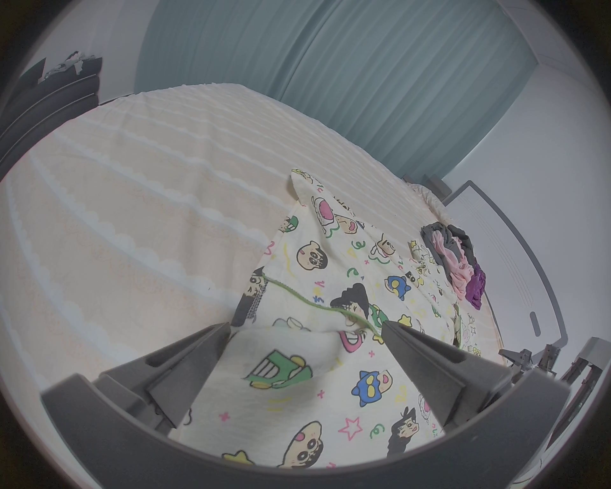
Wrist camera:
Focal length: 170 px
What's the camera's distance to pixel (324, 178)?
about 36.5 cm
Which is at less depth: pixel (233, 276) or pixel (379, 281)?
pixel (233, 276)
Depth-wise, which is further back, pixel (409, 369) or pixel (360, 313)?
pixel (360, 313)
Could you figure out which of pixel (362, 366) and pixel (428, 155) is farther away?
pixel (428, 155)
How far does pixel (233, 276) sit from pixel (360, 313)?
about 13.0 cm
